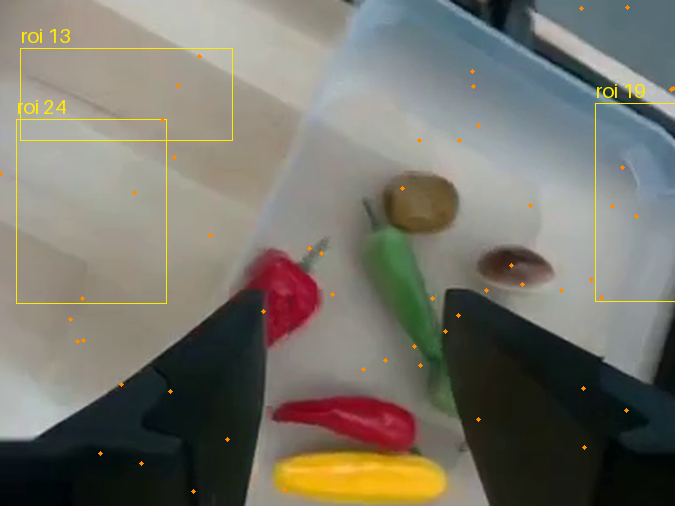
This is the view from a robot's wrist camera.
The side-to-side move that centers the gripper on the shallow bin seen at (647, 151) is 10.5 centimetres right.
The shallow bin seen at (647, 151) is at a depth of 20.5 centimetres.
